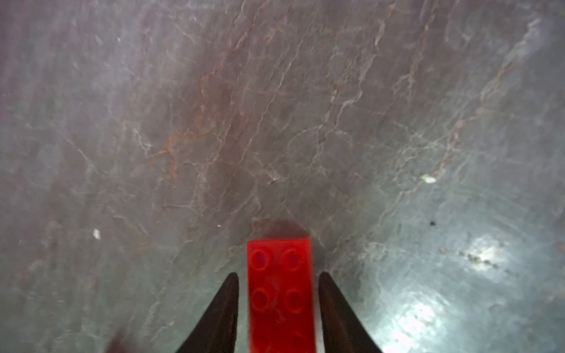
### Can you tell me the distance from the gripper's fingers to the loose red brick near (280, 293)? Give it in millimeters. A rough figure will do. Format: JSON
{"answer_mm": 4}

